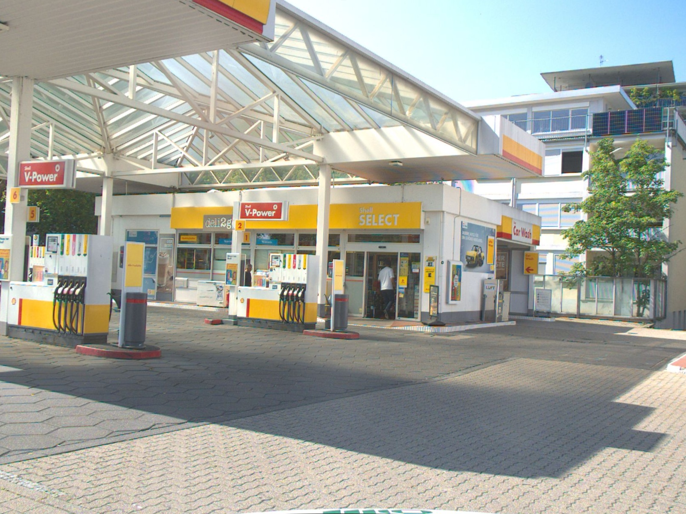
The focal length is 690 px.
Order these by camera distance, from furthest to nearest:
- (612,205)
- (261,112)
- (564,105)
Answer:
(564,105)
(612,205)
(261,112)

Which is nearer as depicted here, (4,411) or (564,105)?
(4,411)

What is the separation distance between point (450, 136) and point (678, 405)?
12401mm

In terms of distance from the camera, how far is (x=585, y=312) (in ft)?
112

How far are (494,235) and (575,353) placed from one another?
35.8 ft

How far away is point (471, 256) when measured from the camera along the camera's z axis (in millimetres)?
24070

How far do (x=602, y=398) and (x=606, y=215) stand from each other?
25.8 m

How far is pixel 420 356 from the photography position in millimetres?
14060

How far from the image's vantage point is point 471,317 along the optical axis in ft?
79.3

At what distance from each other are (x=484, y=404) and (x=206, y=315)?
1445 centimetres

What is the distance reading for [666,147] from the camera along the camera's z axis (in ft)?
115

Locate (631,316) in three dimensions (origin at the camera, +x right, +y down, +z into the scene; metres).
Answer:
(13.75, 2.70, 33.06)

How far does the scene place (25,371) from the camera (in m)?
9.32

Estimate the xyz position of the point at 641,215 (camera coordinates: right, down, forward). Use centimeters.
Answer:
(1408, -188, 3268)

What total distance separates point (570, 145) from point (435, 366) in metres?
28.3

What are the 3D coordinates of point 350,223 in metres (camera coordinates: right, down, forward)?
(0.24, -1.07, 23.27)

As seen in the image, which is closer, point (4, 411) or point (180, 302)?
point (4, 411)

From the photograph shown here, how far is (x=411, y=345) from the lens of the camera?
1602 centimetres

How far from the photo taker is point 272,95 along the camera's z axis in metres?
20.6

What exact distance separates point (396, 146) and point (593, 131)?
762 inches

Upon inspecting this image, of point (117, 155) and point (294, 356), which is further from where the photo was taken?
point (117, 155)

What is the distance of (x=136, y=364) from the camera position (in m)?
10.7

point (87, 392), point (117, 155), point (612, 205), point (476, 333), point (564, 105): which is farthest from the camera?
point (564, 105)
